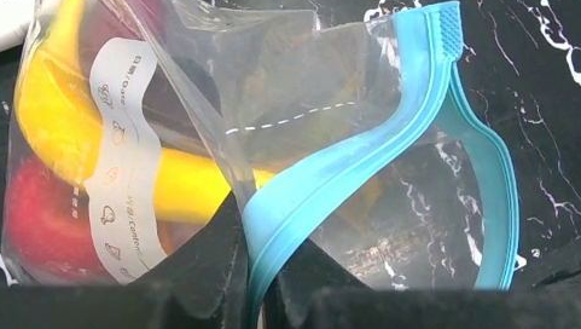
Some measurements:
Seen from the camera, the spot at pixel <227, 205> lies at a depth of 4.9 inches.
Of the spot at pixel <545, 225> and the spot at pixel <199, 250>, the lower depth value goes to the spot at pixel <199, 250>.
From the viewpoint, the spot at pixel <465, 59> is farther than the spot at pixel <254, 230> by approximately 11.5 inches.
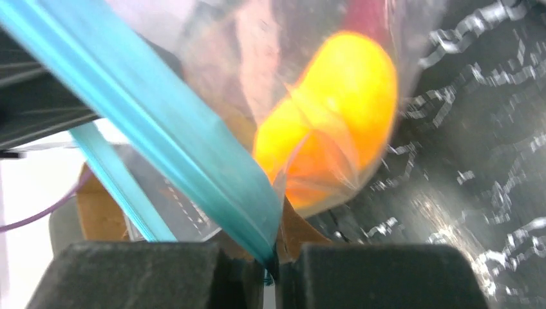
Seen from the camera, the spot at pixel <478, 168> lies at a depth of 11.0 inches.
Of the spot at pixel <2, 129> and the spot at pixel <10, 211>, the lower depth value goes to the spot at pixel <2, 129>.
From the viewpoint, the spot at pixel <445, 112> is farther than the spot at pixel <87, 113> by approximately 7.6 inches.
